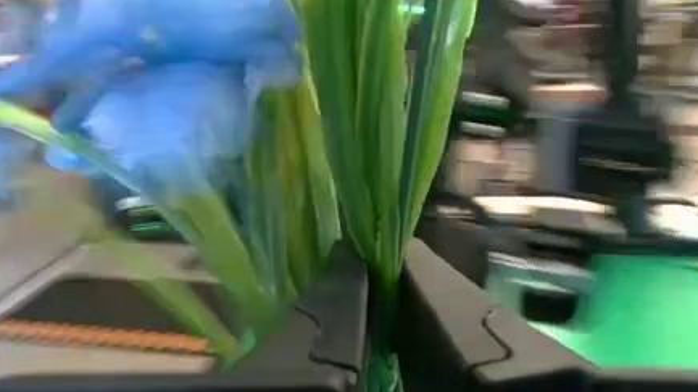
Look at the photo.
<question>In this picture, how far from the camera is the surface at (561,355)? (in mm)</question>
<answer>I'd estimate 64 millimeters.</answer>
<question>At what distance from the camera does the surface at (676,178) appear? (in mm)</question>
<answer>About 506 millimeters.</answer>
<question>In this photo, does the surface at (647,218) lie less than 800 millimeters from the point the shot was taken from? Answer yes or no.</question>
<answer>yes</answer>
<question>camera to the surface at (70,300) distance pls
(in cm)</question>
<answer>That's 223.6 centimeters.</answer>
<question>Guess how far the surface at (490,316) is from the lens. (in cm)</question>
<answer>Around 7.3 centimeters.</answer>
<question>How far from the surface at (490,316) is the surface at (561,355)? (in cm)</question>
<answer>1.1 centimeters or so.</answer>
